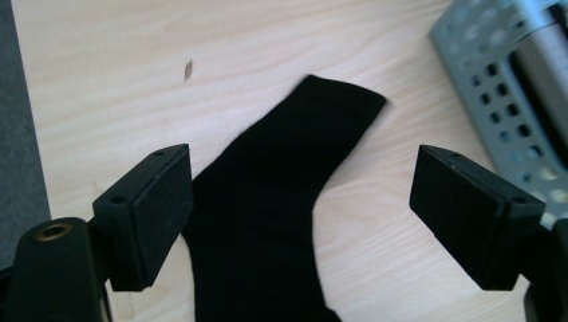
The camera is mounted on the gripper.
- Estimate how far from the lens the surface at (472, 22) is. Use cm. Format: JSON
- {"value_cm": 19.4}
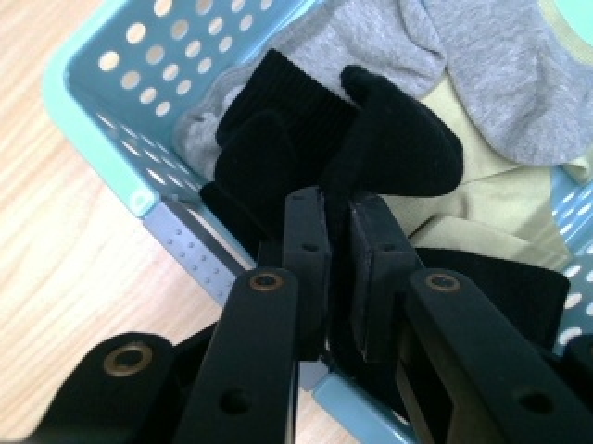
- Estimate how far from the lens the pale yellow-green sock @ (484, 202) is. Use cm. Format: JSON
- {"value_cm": 19.7}
